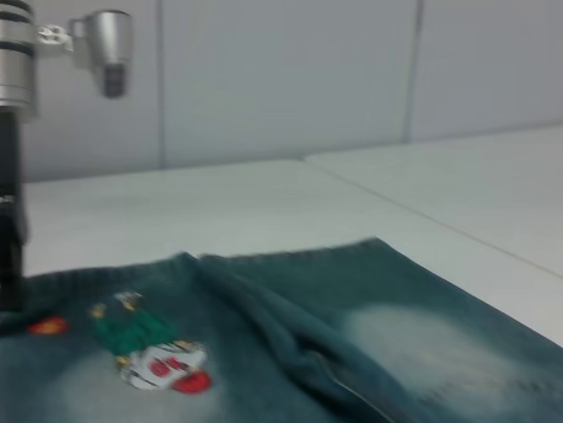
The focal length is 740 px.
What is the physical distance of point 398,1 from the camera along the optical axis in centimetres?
105.4

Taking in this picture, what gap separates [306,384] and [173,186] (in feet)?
1.60

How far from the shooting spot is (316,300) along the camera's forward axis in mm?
619

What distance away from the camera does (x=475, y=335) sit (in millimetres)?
566

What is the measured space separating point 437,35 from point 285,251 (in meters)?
0.53

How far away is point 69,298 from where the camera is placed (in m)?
0.62

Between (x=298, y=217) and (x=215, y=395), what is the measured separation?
14.33 inches

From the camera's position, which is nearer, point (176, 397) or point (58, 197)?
point (176, 397)

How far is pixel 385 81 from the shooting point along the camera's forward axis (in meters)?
1.09

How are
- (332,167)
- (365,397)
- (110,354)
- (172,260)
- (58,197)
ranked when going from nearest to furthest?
1. (365,397)
2. (110,354)
3. (172,260)
4. (58,197)
5. (332,167)

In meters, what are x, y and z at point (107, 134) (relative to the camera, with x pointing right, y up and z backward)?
(-0.222, 0.098, -0.946)

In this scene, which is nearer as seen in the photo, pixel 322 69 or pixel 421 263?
pixel 421 263

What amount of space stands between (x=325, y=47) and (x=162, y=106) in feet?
0.80

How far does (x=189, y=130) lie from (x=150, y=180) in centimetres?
9.1

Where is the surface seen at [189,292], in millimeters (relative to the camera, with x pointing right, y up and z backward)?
(-78, -69, -635)

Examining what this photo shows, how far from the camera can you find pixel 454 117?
1.17 m

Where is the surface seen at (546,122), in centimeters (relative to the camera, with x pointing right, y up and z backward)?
(43.9, 14.8, -125.2)

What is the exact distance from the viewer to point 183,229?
78.1 cm

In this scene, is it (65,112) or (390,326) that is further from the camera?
(65,112)

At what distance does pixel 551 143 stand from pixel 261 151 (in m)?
0.45

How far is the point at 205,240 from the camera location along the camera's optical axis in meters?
0.75

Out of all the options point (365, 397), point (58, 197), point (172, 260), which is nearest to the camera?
point (365, 397)

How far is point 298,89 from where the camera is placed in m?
1.04
